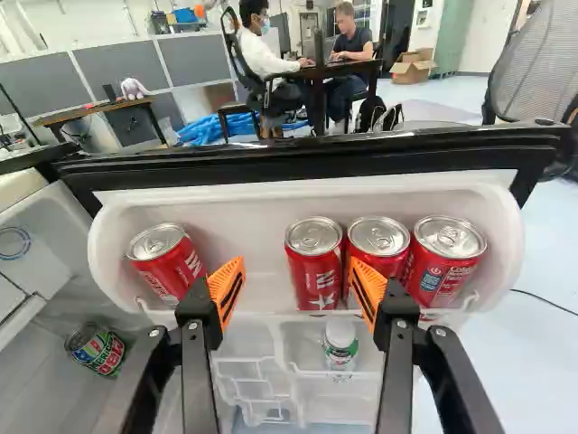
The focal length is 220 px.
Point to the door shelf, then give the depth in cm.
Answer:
[240,209], 22.6 cm

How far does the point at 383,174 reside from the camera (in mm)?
195

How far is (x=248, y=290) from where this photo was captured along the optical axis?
0.896 ft

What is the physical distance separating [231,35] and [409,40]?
558.6cm

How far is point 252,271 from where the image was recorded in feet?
0.933

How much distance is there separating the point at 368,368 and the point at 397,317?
0.293 m

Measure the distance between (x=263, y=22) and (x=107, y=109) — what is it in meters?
1.700

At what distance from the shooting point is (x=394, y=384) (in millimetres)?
90

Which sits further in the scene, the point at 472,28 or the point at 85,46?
the point at 472,28

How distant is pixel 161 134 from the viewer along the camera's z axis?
2595mm

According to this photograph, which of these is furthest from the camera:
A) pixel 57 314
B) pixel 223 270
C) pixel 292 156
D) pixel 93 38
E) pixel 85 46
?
pixel 93 38

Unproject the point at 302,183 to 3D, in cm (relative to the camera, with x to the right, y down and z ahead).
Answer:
(0.5, -3.8, 20.3)

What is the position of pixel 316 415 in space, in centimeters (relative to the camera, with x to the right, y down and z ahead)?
(5.5, 55.9, 62.8)

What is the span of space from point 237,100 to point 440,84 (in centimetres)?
456.3

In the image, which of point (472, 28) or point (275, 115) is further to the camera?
point (472, 28)

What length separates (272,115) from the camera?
217.6 cm

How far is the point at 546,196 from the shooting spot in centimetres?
139.1

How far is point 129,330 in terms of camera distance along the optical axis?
410 mm
